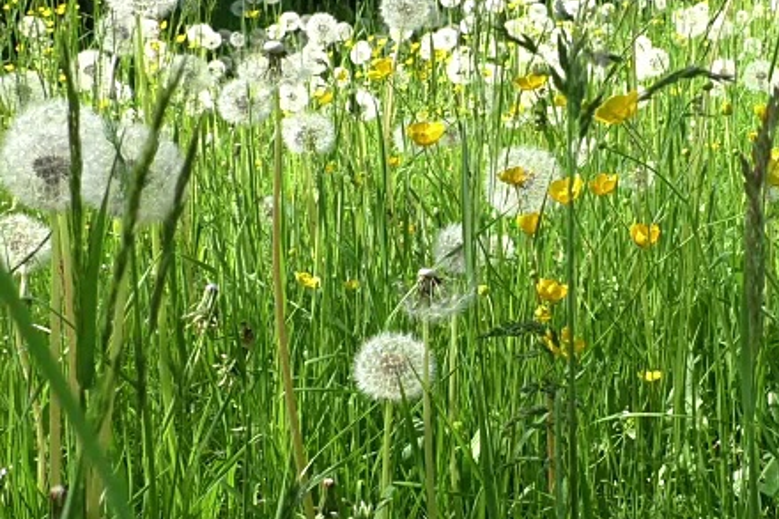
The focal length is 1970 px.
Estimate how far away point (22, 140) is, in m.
0.92
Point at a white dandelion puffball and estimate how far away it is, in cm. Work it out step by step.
Location: (128, 169)
Edges: (84, 197), (183, 158)
Span in the image = √((183 - 84)² + (197 - 158)²) = 106 px
True span ≈ 4.8 cm
Depth = focal length × true span / span in the image = 1970 × 4.8 / 106 = 89.2 cm
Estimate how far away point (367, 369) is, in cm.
106.8
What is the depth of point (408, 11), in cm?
169.2
